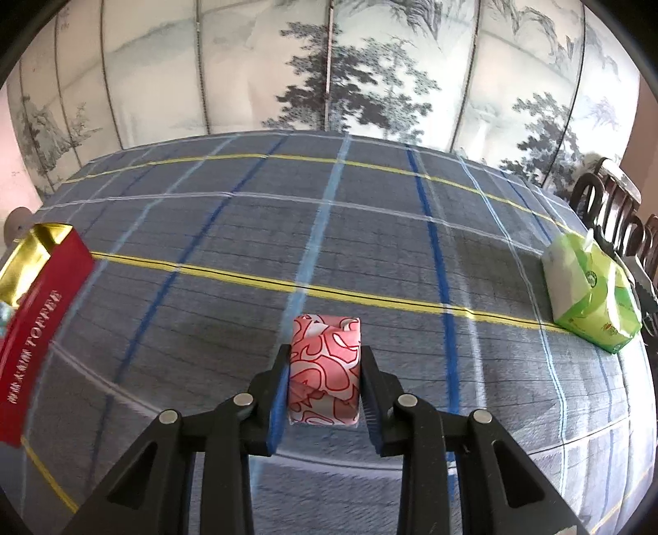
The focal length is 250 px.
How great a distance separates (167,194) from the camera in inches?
10.10

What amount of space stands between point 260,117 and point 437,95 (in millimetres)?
641

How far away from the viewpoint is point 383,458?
105 mm

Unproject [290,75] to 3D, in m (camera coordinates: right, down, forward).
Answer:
(-0.112, -0.695, 0.620)

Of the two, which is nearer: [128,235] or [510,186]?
[128,235]

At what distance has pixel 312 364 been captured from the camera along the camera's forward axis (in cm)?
10.0

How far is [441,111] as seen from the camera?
26.68 inches

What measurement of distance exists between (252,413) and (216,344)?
0.276 feet

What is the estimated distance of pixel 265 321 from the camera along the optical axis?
6.10 inches

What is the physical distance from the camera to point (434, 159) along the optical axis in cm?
35.0

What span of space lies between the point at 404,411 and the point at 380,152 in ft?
1.216

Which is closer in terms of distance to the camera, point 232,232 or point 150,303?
point 150,303

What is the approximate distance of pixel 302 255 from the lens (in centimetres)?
19.2

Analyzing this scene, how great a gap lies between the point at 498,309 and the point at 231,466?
0.203 m

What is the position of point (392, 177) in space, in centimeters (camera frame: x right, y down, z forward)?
(8.5, -13.2, 28.7)

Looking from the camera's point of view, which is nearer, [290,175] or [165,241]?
[165,241]

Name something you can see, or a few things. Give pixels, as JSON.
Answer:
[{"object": "green tissue pack", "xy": [588, 288]}, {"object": "painted folding screen", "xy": [329, 62]}, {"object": "red tin", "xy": [37, 313]}]

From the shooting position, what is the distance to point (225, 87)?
0.665 metres
